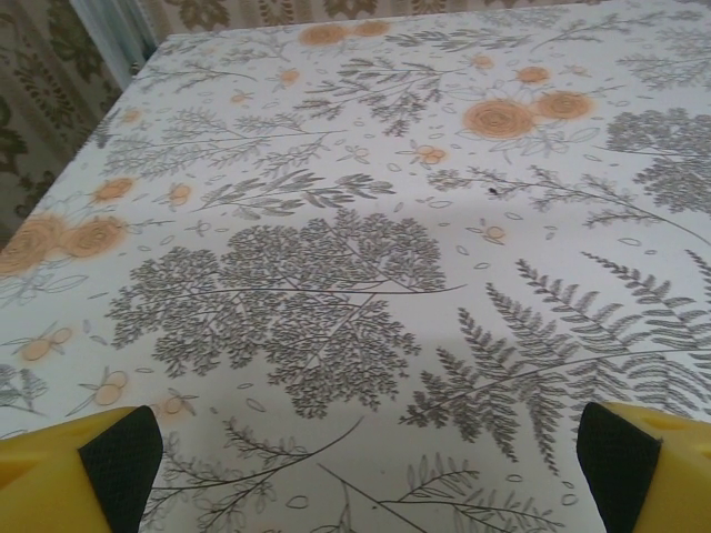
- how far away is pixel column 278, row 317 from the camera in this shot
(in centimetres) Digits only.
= 19.1
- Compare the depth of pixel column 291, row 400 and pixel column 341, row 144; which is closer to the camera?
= pixel column 291, row 400
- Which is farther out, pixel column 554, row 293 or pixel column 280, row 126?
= pixel column 280, row 126
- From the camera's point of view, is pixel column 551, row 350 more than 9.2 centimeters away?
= Yes
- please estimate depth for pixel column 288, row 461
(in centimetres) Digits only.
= 15.3
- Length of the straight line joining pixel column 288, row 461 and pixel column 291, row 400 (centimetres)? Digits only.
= 2.2
